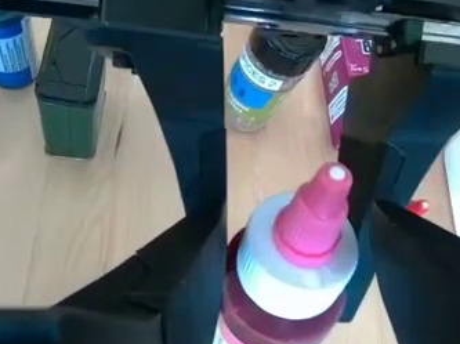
> Is the red cap seen at (311, 218) most distant from the left or right edge of the photo?
left
> If only the left half of the picture were kept, would the red cap seen at (311, 218) be cropped out?
yes
